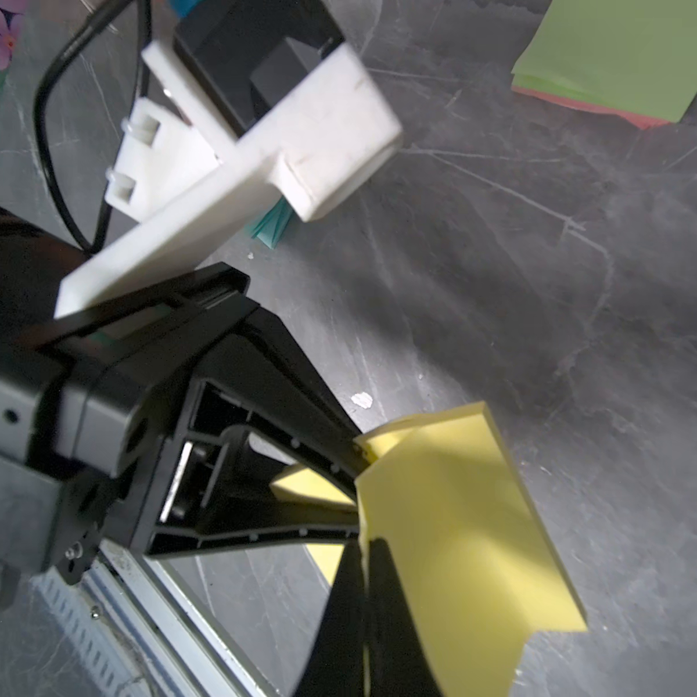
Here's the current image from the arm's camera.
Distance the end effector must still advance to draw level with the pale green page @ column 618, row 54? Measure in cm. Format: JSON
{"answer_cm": 14.6}
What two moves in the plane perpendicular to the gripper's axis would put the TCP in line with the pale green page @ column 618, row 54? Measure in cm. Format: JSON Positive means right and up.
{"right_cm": 11.4, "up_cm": 11.6}
